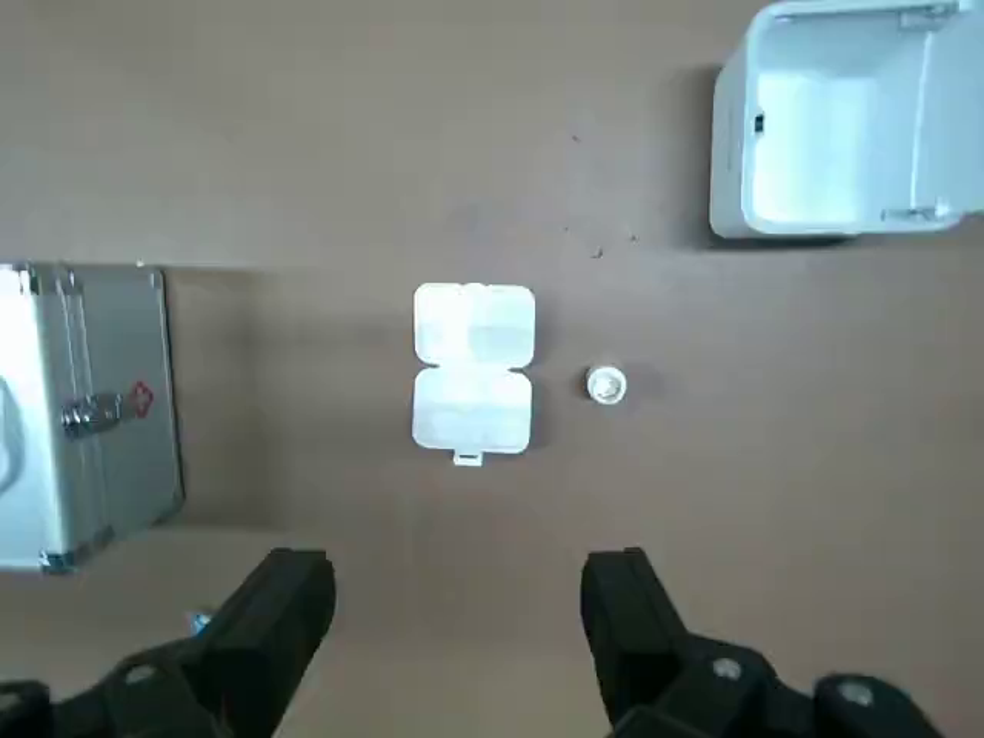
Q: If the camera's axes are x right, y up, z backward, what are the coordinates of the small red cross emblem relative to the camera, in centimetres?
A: (-33.1, -1.9, -55.1)
